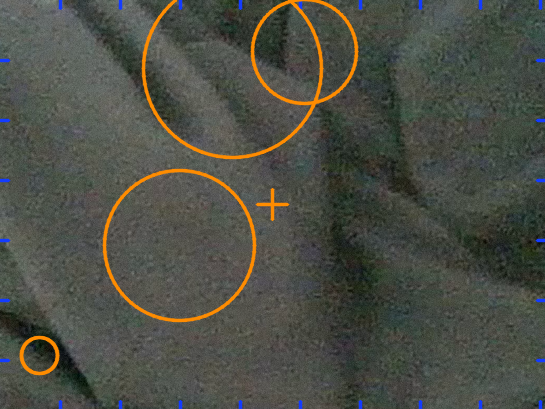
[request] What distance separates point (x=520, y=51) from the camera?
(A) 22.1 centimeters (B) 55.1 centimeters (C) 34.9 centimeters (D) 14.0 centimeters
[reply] A
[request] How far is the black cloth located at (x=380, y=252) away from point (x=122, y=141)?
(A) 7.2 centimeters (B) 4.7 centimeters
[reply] A
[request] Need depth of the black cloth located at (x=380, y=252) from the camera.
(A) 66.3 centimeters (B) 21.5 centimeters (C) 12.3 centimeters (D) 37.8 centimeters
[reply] B
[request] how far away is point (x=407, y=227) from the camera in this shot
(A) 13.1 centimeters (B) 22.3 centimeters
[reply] B
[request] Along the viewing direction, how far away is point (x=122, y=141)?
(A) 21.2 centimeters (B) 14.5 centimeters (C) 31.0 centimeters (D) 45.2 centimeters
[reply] A
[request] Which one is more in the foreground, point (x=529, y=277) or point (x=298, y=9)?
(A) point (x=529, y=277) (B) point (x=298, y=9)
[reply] A
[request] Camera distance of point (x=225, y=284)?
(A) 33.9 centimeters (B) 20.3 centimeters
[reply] B
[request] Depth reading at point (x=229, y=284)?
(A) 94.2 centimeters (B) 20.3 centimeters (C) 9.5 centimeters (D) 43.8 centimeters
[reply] B
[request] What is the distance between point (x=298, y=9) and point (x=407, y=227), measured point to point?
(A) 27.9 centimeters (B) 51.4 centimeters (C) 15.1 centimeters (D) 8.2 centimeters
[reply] D
